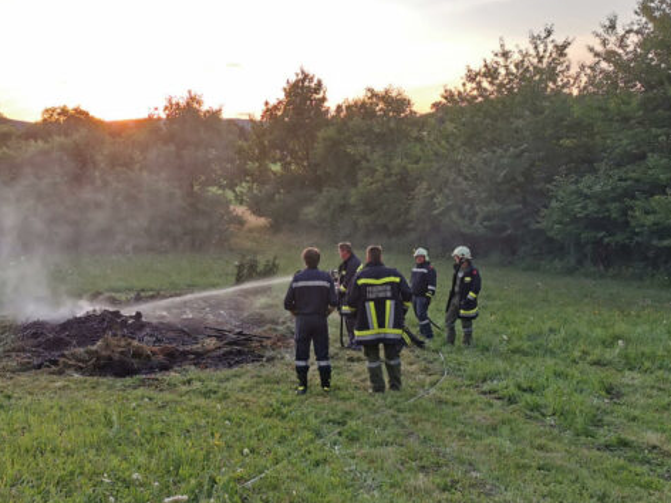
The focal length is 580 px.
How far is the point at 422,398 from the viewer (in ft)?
26.9

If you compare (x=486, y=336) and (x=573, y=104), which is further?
(x=573, y=104)

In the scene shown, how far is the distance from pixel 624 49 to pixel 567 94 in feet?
12.8

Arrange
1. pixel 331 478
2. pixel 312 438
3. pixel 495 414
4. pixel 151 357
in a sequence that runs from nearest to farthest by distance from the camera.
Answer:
pixel 331 478
pixel 312 438
pixel 495 414
pixel 151 357

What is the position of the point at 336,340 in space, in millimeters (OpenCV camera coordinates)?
(1, 1884, 12180)

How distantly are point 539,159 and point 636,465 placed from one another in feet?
70.2

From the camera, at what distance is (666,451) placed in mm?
6664

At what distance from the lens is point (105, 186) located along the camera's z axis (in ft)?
96.1

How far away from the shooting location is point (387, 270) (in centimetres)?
856

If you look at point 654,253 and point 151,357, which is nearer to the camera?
point 151,357

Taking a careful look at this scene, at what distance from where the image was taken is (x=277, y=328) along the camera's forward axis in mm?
12661

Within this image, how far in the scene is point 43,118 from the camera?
4192 centimetres

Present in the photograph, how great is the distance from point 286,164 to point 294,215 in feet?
14.2

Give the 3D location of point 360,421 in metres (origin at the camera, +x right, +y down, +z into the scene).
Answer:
(0.30, 2.12, 7.14)

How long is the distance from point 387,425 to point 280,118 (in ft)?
120

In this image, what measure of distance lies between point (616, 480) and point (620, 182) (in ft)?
58.6

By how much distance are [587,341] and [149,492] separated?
9059 mm

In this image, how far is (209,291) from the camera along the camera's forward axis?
17.7 m

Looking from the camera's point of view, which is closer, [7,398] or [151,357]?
[7,398]

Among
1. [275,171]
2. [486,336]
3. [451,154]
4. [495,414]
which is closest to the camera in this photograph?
[495,414]

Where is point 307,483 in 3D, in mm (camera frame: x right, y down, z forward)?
(-263, 2176, 5305)

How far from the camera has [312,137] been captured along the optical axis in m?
41.8

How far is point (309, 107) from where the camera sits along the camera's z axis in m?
41.7
